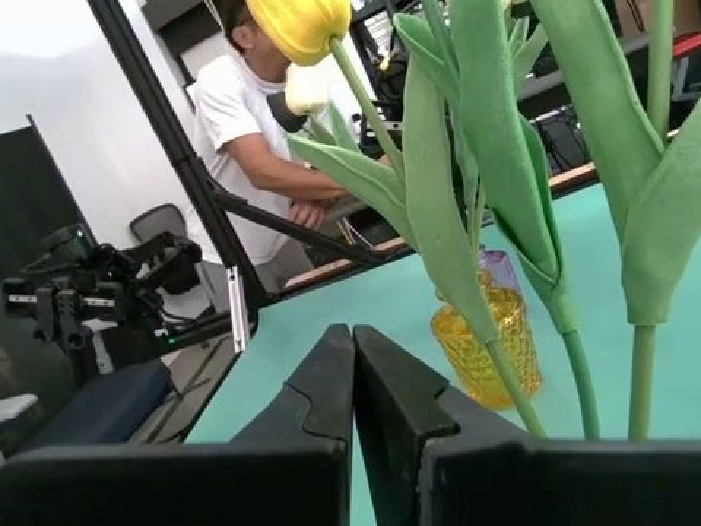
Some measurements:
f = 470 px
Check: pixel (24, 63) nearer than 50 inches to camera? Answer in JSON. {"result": false}
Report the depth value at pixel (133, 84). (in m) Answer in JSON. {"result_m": 0.711}
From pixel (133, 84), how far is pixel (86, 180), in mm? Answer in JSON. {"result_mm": 2770}
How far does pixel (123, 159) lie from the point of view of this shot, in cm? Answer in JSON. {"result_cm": 335.9}
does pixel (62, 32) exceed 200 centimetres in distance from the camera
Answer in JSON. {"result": true}
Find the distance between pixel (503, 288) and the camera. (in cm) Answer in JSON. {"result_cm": 38.8}
